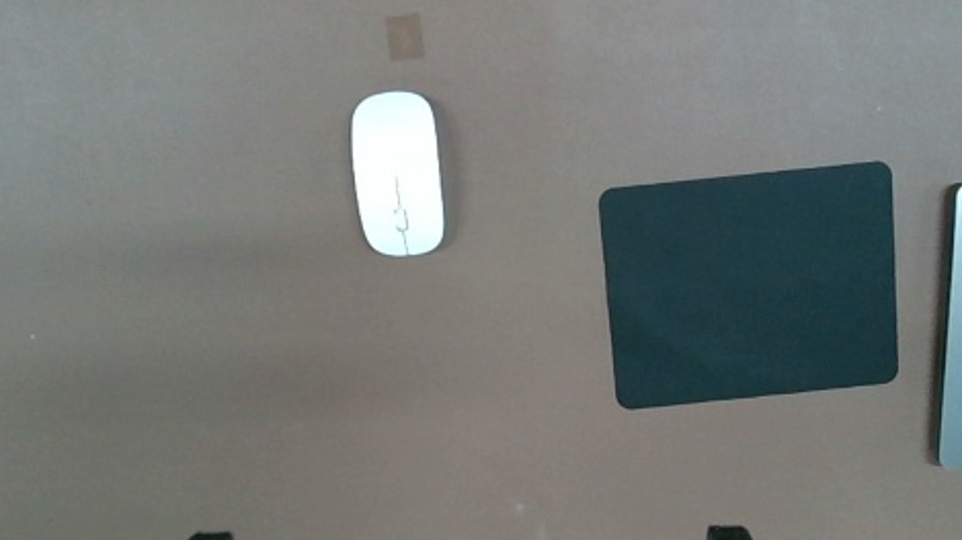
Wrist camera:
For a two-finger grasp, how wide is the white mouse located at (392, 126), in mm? roughly 59 millimeters
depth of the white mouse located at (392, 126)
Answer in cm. roughly 54.8 centimeters
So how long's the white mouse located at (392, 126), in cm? roughly 11.3 centimeters
